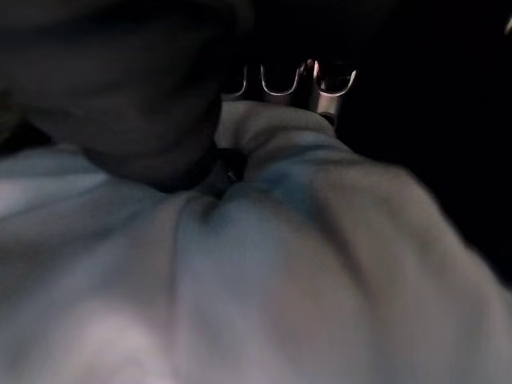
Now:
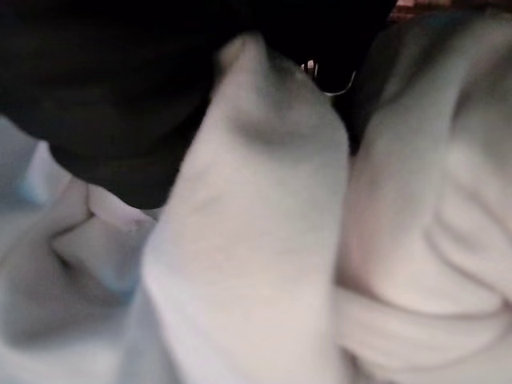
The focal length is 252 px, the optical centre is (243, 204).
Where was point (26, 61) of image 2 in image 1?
on the gripper
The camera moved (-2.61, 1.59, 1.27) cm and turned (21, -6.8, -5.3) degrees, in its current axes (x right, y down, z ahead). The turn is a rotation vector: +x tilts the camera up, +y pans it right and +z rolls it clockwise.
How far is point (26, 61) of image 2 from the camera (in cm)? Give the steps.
In image 1: it moves with the camera, so can't triangulate
Depth by eye ~ 4.8 cm
